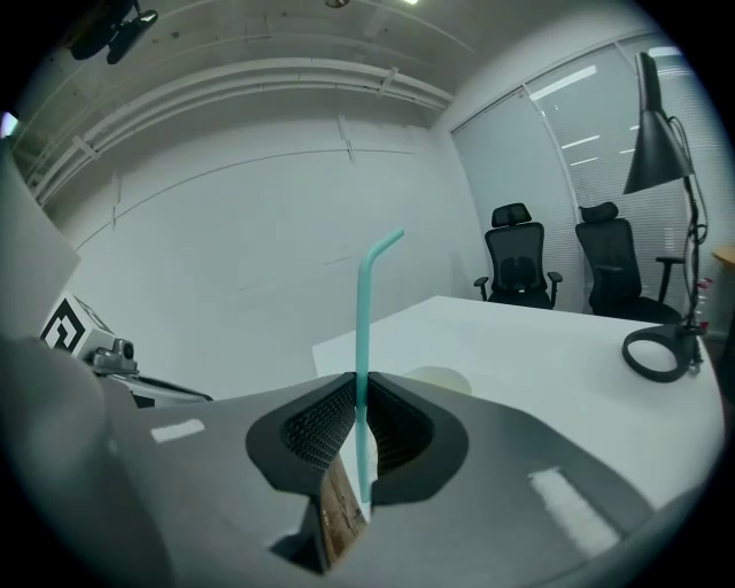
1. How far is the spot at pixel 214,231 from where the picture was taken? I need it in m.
Around 1.046m.
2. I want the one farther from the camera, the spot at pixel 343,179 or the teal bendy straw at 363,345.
The spot at pixel 343,179.
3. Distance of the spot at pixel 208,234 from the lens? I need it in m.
Around 1.028m.
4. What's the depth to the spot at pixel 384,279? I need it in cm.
Around 159.9cm.
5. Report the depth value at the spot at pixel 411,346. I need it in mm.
Around 422mm.
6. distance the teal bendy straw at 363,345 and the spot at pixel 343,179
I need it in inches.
Around 66.8in.
